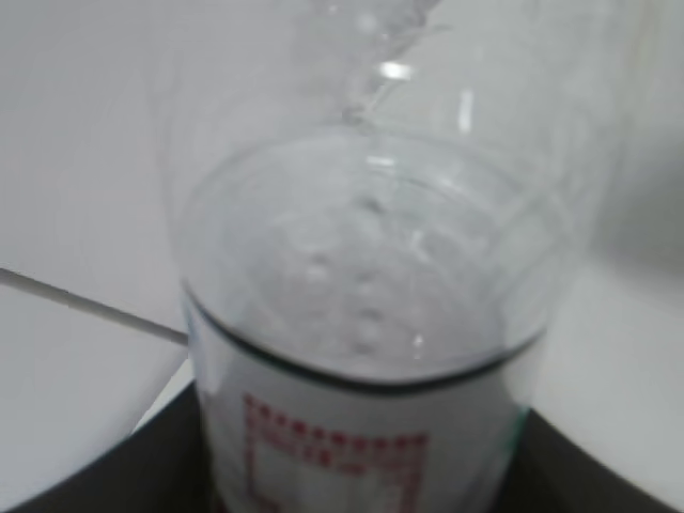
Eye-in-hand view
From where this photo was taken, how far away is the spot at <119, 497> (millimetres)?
The spot at <119, 497> sits about 67 millimetres away.
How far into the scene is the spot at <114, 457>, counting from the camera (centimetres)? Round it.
Looks like 8 centimetres.
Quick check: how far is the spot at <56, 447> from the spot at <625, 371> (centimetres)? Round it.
Just about 33 centimetres.
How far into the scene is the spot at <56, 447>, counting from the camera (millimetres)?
I'd say 339 millimetres.
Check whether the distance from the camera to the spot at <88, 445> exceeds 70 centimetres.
no
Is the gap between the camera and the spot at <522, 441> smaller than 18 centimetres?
yes
